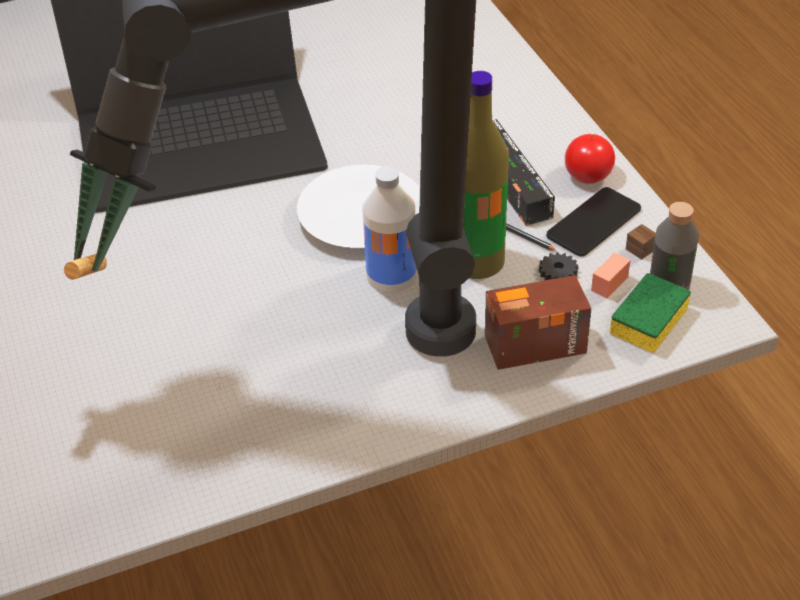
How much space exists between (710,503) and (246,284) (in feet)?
3.20

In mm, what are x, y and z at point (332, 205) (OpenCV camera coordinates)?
(-97, -136, 1873)

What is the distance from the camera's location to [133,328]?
1.71 metres

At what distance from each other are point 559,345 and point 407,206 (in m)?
0.26

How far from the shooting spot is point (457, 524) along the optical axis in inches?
88.52

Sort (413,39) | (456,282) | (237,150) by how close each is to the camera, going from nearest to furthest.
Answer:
1. (456,282)
2. (237,150)
3. (413,39)

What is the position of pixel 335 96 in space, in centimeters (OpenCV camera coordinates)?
(-10.3, -32.4, 207.0)

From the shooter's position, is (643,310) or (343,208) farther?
(343,208)

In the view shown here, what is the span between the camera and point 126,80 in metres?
1.40

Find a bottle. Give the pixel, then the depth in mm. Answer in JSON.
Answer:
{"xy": [676, 246], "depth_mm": 1660}

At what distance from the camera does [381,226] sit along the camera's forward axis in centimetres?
166.4

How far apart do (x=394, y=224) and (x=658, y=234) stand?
1.116ft

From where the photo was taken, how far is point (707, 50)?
3.25 meters

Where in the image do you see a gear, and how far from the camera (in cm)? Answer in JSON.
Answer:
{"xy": [555, 263], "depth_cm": 176.4}

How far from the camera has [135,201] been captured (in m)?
1.88

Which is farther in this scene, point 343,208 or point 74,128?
point 74,128

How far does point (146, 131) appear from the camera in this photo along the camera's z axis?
1429 millimetres

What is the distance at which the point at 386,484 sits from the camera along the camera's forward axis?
2.31 m

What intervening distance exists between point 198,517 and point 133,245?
49.1 cm
